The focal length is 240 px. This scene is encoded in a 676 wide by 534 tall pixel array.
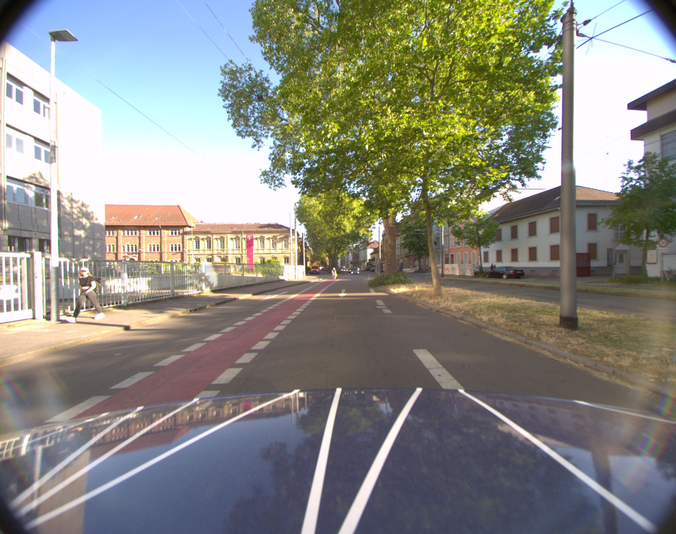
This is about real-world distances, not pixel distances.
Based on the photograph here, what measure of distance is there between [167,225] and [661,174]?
232 feet

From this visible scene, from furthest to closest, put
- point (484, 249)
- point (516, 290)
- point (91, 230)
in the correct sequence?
point (484, 249), point (91, 230), point (516, 290)

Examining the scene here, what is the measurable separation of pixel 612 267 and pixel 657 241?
1372cm

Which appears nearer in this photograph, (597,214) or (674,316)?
(674,316)

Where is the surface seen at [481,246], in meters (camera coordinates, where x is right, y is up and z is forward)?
(21.54, 3.54, 36.10)

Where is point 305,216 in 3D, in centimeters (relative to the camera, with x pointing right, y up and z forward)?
(-861, 1361, 6072)

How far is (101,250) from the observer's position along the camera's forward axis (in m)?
29.9

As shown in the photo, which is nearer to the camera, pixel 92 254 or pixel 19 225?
pixel 19 225

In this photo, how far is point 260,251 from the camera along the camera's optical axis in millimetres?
54616

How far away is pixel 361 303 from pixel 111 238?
216 ft

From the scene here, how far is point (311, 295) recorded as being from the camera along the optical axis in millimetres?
14632

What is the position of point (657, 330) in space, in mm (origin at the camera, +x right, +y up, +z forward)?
(7136, -1359, 5331)

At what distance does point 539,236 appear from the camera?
29644 mm

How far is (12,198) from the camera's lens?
25221 millimetres

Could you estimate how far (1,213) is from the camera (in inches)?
809

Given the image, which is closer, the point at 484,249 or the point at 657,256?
the point at 657,256

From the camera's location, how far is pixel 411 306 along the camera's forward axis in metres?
9.51

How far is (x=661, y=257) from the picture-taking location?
1927 centimetres

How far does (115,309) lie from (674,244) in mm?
36496

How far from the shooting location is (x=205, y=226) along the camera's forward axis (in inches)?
2231

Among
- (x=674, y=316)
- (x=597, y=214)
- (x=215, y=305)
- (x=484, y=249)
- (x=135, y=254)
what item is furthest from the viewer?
(x=135, y=254)

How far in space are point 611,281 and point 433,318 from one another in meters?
21.6

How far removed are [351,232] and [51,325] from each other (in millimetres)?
56251
